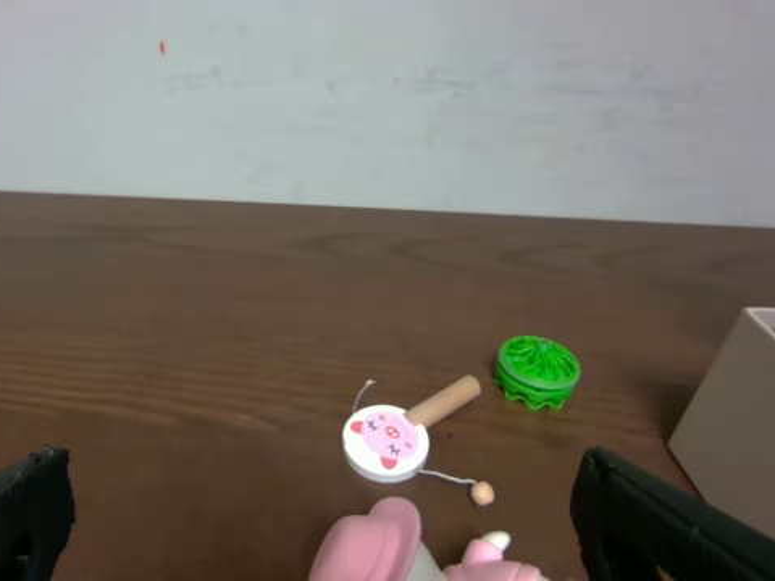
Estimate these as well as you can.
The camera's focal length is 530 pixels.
How far across, left or right, is the pink toy seen at 370,551 from the jaws? Roughly is fine. Reply in plain English.
It's 2 centimeters right.
How far across, left or right, is the green disc seen at 540,368 from the jaws? Roughly is fine. Reply in plain English.
It's 15 centimeters right.
